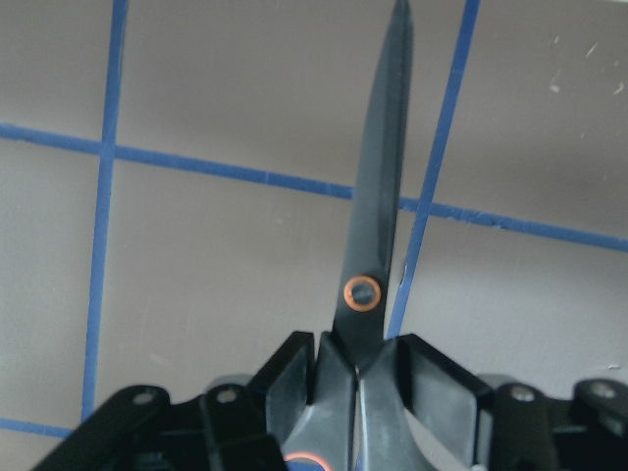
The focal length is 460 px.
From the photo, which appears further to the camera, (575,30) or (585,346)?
(585,346)

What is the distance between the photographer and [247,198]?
0.34m

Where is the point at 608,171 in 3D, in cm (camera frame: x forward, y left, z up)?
(34.3, -21.5, 4.7)

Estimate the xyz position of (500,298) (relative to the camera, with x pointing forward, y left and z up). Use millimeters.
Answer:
(364, -142, -51)

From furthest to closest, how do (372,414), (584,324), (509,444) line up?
(584,324) → (372,414) → (509,444)

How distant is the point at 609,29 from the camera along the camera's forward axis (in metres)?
0.32

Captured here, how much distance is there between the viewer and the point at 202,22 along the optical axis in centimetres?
31.1

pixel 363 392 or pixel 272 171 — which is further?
pixel 272 171

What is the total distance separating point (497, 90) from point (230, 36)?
0.19 metres

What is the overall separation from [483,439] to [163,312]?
0.30 m

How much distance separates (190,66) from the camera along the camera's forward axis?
31.7 cm

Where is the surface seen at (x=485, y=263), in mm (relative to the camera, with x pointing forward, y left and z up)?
(357, -127, -23)

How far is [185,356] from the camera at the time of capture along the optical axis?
0.37 meters

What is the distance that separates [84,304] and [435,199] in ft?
0.92

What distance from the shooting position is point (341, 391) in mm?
134

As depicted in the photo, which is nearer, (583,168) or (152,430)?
(152,430)

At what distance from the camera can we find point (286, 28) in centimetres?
31.3

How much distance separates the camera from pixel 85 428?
0.09 m

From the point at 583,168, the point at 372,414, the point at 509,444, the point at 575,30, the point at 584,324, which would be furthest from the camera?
the point at 584,324

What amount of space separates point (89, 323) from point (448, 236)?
287 mm

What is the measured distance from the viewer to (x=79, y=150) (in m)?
0.33

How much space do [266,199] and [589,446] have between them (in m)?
0.27

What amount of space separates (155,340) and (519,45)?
13.72 inches
